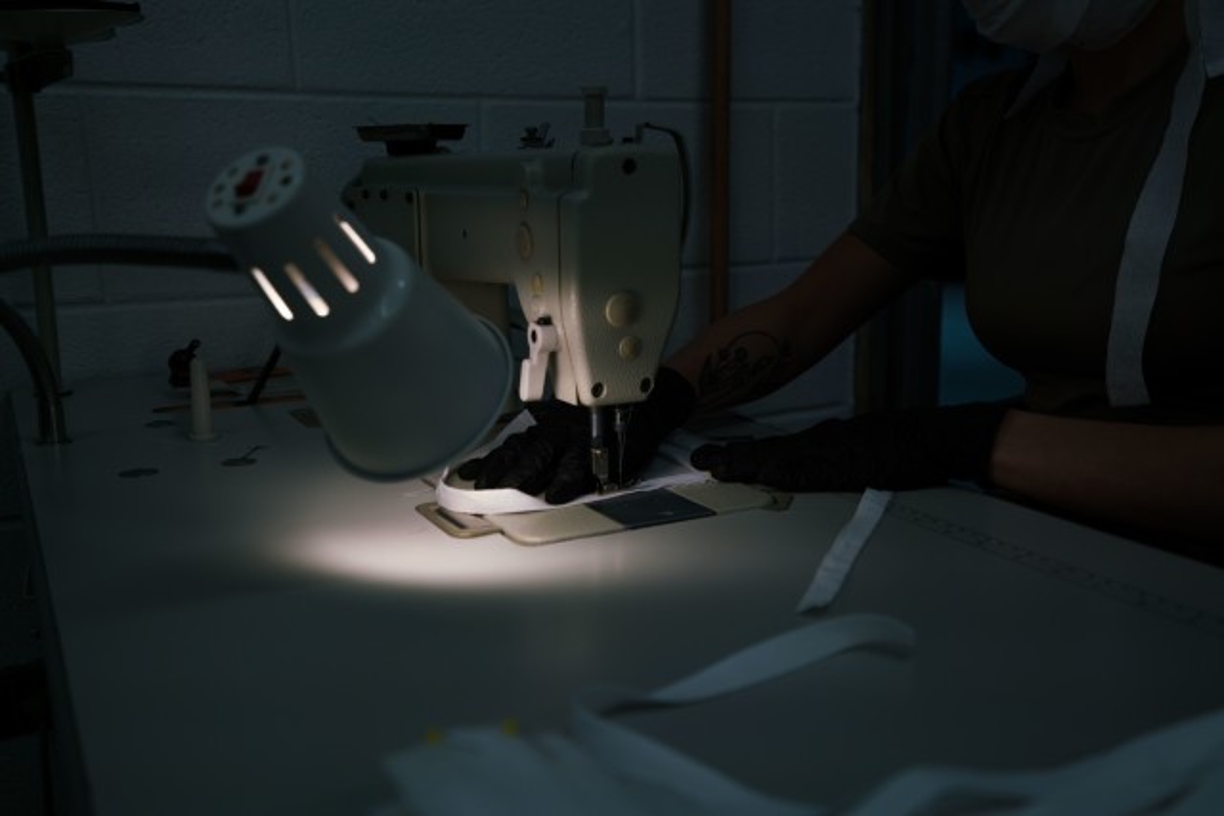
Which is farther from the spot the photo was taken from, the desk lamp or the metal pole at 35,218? The metal pole.
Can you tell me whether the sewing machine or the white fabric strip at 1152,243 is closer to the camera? The sewing machine.
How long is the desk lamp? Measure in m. Roughly 0.19 meters.
